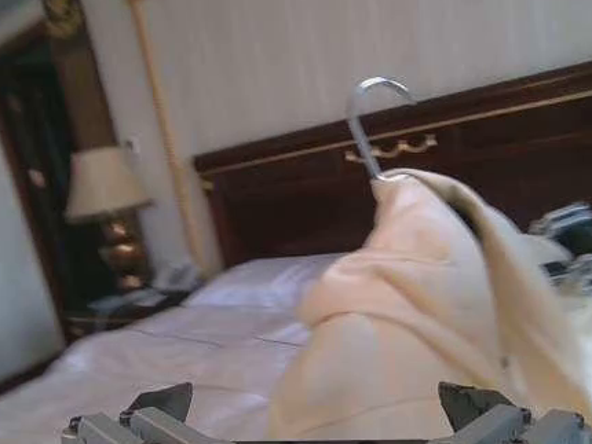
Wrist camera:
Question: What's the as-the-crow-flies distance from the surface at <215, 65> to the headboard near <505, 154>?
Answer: 1.31 metres.

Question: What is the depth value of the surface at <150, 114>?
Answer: 2.76 metres.

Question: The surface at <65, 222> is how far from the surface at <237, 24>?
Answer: 2.10 metres.

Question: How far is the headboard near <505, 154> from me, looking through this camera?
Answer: 1.83 metres.

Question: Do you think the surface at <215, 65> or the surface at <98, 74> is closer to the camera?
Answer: The surface at <215, 65>.

